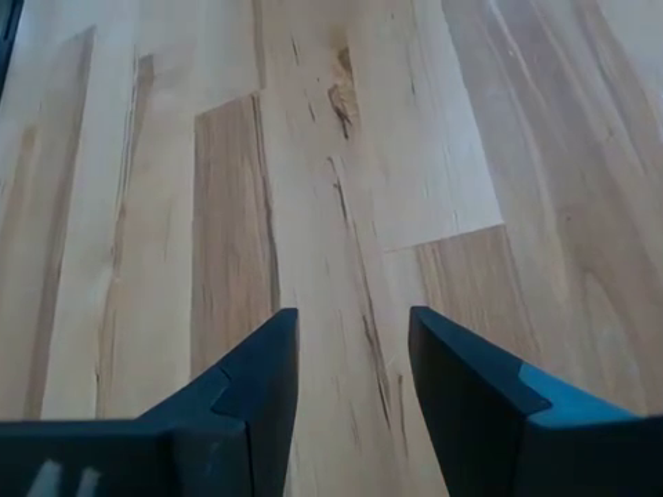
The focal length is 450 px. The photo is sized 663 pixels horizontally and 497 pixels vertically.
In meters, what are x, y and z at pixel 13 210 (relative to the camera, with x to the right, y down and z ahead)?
(-0.201, -0.024, 0.273)

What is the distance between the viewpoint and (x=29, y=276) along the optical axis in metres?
0.246

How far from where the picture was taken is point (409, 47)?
19.9 centimetres

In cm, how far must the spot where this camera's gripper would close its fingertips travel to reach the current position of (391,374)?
5.4

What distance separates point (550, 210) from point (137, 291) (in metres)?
0.180

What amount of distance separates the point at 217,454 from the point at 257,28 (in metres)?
0.244

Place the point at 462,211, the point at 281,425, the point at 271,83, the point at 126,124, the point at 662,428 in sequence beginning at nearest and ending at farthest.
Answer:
the point at 662,428, the point at 281,425, the point at 462,211, the point at 271,83, the point at 126,124

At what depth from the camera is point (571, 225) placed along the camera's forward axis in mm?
150

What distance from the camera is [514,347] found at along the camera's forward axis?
0.145m

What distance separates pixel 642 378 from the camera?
0.129 meters

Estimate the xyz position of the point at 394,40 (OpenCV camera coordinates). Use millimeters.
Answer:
(28, -94, 203)

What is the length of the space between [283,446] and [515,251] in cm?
10.7

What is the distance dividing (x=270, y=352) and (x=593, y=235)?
0.119 m

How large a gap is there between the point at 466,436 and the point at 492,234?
9.7cm

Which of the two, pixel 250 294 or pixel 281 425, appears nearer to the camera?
pixel 281 425

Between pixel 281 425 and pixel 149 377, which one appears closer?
pixel 281 425

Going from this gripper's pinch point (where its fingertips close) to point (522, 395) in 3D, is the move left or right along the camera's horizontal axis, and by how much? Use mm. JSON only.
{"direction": "right", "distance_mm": 21}

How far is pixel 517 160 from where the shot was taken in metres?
0.164

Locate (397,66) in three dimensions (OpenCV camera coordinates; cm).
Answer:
(2.9, -8.0, 19.8)

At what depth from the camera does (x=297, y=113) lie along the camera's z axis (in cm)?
21.0

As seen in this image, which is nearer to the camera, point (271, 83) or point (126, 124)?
point (271, 83)

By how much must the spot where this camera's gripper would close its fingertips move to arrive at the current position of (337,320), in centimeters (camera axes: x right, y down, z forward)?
(-0.4, 0.8, 6.0)

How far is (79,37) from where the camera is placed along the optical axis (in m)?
0.312

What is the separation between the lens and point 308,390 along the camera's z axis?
0.540 feet

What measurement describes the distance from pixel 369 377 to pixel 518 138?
10.2cm

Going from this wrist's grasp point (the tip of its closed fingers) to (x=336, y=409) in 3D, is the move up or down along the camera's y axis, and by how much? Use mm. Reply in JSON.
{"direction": "down", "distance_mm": 38}

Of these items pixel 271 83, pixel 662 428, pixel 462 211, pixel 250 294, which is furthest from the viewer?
pixel 271 83
